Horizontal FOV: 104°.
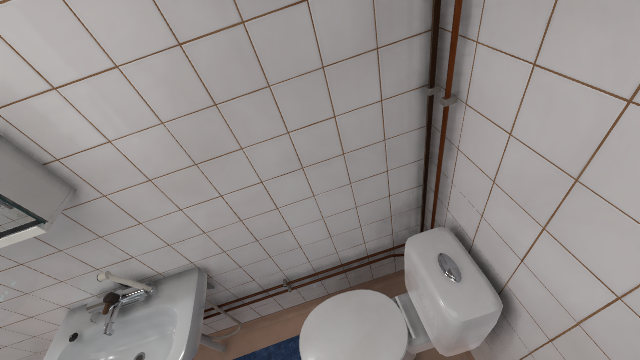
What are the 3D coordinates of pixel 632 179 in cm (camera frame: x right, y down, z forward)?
(44.8, -0.1, 36.0)

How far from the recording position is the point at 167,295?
106.2cm

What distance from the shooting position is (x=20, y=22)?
0.491m

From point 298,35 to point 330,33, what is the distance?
0.262ft

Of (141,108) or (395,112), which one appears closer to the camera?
(141,108)

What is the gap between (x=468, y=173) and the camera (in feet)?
2.484

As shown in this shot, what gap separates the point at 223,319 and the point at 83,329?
26.61 inches

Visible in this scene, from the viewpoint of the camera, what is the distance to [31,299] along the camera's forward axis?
40.96 inches

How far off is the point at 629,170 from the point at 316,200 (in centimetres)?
80.4

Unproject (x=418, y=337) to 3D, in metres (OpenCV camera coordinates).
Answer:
(0.430, 0.688, 1.095)

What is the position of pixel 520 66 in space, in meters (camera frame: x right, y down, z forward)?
(0.377, -0.214, 0.472)

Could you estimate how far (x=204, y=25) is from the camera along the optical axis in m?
0.557

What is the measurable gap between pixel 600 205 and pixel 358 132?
1.885ft

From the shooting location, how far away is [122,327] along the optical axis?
107.4 cm

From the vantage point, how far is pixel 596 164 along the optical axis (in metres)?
0.400

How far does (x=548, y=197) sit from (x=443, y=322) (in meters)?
0.513

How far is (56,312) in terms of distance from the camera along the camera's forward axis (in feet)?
3.725

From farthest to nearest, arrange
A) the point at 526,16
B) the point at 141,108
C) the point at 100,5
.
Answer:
the point at 141,108
the point at 100,5
the point at 526,16

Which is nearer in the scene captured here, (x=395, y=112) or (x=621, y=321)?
(x=621, y=321)

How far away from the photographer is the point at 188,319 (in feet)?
3.162

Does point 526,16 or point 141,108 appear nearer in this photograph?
point 526,16

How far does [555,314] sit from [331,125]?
29.42 inches

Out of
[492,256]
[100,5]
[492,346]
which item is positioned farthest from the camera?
[492,346]
